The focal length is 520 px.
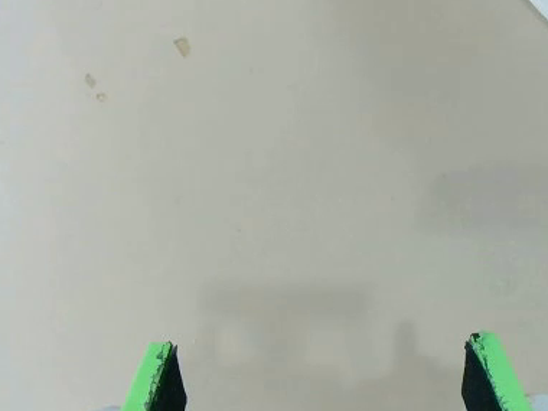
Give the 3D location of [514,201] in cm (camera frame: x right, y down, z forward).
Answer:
(11.9, -0.3, 24.0)

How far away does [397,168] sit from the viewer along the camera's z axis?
0.255 meters

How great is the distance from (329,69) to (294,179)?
6.2 centimetres

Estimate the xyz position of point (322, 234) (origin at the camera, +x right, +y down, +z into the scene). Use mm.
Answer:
(24, 14, 258)

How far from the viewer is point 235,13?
28.7cm

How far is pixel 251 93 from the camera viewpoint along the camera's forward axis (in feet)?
0.910

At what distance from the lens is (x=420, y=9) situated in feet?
0.871

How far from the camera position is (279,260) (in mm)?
260

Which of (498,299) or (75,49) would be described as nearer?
(498,299)

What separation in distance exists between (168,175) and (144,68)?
67 millimetres

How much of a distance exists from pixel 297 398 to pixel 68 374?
13.4 cm

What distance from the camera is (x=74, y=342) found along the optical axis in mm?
276

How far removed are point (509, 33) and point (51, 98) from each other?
0.272 metres

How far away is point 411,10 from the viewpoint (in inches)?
10.49

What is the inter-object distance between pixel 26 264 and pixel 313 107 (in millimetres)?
191

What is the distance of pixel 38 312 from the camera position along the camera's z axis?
0.931 feet

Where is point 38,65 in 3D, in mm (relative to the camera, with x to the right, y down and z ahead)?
(-155, -92, 310)

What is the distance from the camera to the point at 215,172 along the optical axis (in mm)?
275

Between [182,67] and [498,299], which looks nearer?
[498,299]

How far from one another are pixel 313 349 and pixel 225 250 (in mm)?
68
